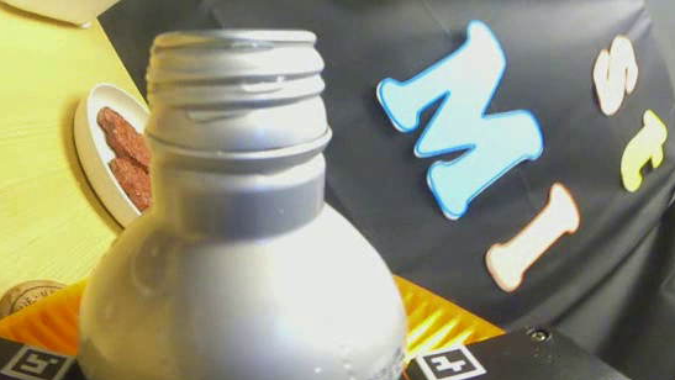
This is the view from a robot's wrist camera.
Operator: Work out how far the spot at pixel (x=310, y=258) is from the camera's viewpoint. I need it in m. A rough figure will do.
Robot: Estimated at 0.07 metres.
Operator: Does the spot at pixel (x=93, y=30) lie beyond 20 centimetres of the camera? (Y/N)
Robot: Y.
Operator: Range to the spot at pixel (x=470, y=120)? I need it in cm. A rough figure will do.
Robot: The spot at pixel (x=470, y=120) sits about 75 centimetres away.
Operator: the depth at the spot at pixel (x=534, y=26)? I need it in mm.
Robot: It's 753 millimetres away.
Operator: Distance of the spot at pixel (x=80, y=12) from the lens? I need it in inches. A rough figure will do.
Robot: Looks like 14 inches.
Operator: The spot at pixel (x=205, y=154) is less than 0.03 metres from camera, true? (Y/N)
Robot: N.
